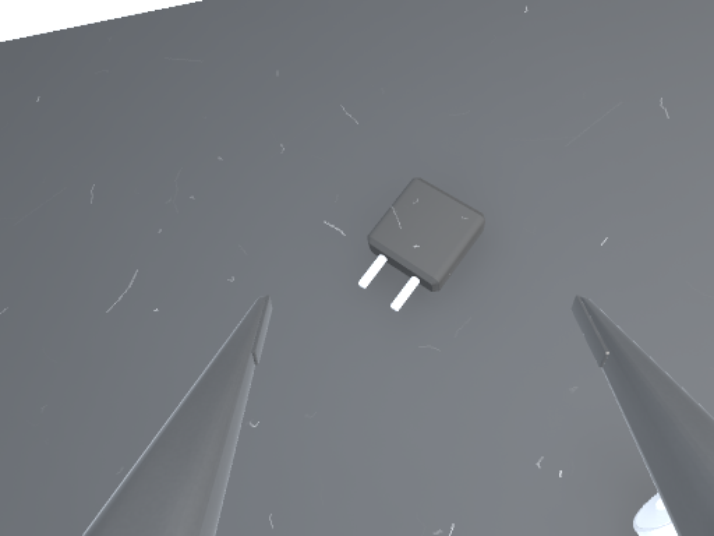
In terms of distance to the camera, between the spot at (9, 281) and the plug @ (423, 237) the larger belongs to the spot at (9, 281).
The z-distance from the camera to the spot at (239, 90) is 11.3 inches.
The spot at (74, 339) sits 9.7 inches from the camera.
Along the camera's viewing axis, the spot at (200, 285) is 9.6 inches out.
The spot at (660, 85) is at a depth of 9.4 inches.
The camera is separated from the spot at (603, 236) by 8.6 inches.
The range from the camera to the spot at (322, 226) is 9.6 inches.
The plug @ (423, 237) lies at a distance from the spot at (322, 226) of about 2.3 inches.
